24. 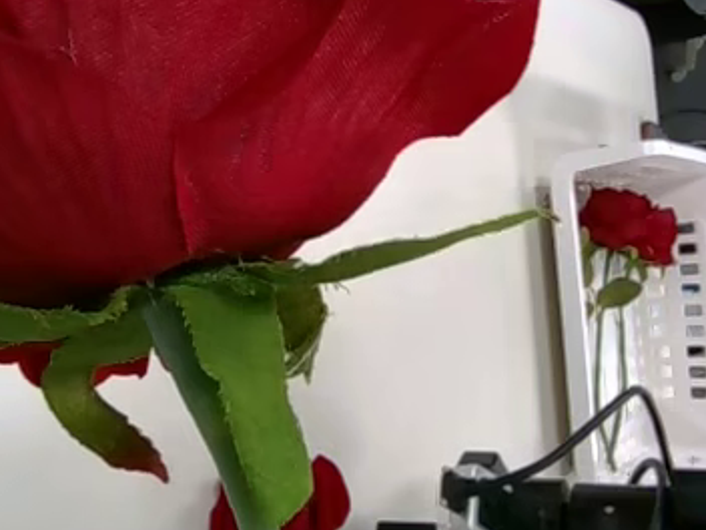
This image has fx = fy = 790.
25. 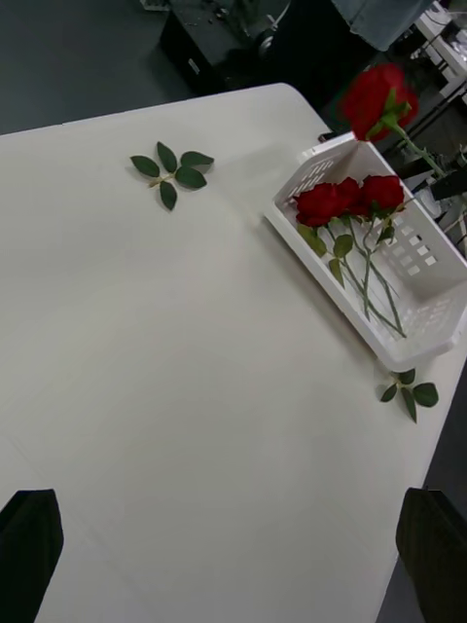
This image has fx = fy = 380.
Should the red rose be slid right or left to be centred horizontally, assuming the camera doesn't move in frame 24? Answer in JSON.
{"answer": "left"}
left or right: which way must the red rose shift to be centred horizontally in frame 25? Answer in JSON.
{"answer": "left"}
